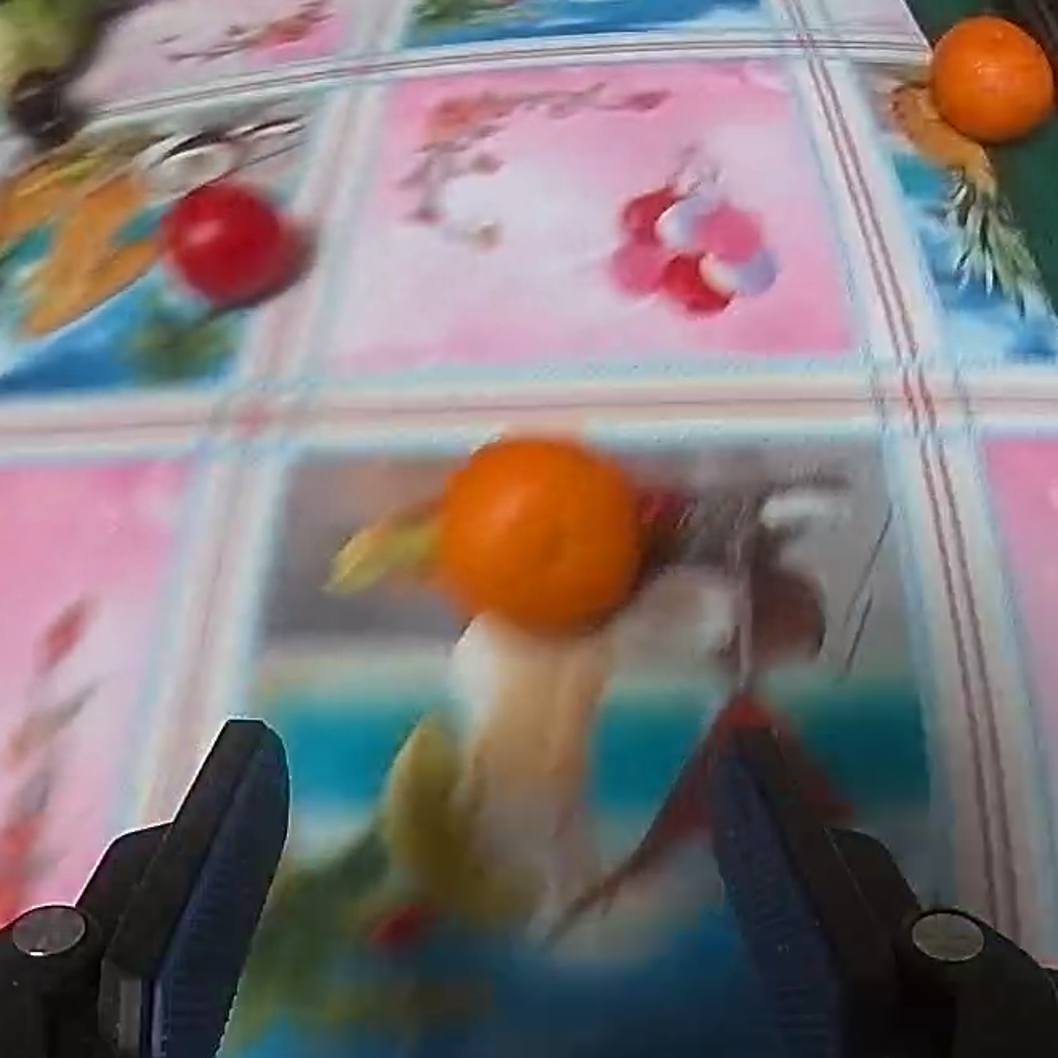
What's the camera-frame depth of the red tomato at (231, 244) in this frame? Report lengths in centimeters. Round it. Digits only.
22

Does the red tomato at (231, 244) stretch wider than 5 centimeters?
No.

